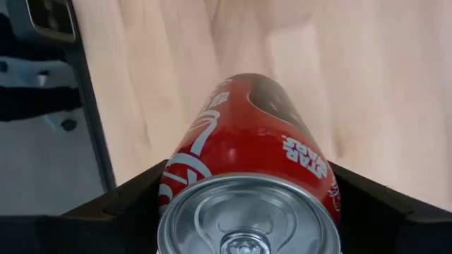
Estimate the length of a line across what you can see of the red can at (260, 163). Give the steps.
Real span ≈ 5.3 cm
Opposite edges: (167, 163), (328, 163)
Span in pixels = 328 − 167 = 161 px
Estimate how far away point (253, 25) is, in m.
0.207
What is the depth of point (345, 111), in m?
0.198
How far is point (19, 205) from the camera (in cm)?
141.5
